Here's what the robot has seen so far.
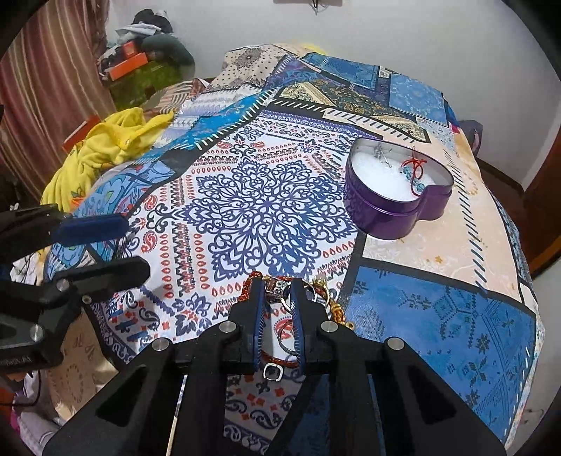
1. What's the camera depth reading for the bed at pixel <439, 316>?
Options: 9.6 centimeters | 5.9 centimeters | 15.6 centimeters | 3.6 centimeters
9.6 centimeters
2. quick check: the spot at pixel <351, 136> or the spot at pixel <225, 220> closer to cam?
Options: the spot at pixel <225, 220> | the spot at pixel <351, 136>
the spot at pixel <225, 220>
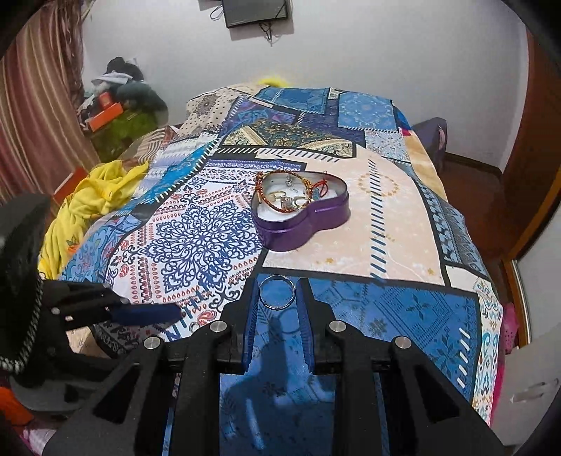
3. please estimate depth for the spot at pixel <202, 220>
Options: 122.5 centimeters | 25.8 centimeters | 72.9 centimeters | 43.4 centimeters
25.8 centimeters
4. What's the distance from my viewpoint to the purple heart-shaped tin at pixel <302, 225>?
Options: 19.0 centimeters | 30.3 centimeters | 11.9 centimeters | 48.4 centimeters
19.0 centimeters
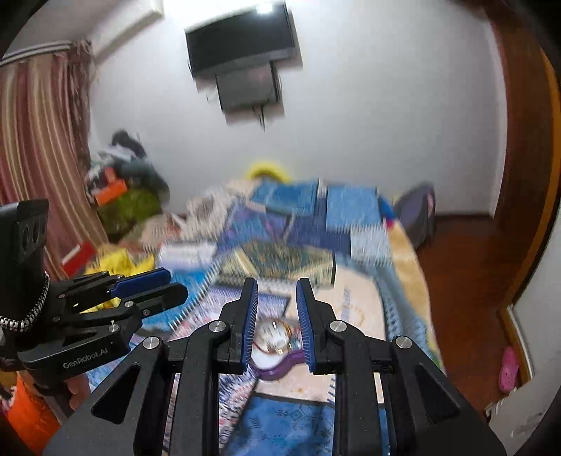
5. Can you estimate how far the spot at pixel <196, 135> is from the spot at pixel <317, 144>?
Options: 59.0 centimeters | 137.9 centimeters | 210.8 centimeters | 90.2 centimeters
90.2 centimeters
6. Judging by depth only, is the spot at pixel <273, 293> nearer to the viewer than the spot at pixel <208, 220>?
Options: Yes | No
Yes
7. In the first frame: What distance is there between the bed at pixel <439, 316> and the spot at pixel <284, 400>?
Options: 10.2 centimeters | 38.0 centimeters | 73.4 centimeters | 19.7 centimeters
10.2 centimeters
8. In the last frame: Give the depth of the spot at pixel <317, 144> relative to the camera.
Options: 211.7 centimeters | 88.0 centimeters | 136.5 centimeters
136.5 centimeters
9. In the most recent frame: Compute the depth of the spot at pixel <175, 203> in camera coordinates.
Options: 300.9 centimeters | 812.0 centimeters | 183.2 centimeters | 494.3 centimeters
183.2 centimeters
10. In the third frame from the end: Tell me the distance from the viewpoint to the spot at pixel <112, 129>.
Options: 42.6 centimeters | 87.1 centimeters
42.6 centimeters
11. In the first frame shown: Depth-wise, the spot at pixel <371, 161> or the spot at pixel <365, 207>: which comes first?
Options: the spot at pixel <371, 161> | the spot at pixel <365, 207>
the spot at pixel <365, 207>
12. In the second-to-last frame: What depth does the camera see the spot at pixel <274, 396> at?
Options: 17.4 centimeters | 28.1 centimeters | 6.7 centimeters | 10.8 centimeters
10.8 centimeters
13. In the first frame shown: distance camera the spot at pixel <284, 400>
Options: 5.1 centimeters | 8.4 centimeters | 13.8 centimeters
8.4 centimeters
